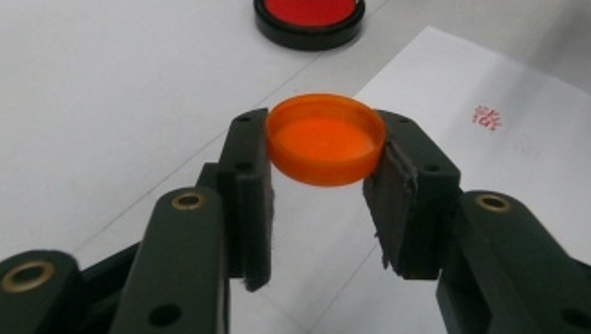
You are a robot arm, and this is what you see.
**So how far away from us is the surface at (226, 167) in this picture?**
7.7 cm

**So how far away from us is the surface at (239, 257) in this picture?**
7.9 cm

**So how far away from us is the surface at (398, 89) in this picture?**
21.9 cm

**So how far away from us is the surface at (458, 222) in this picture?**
6.9 cm

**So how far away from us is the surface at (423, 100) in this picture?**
21.4 cm

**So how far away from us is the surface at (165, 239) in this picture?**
6.2 cm

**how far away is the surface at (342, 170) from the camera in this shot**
8.0 cm

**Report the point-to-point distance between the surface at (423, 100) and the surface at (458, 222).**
15.8 cm

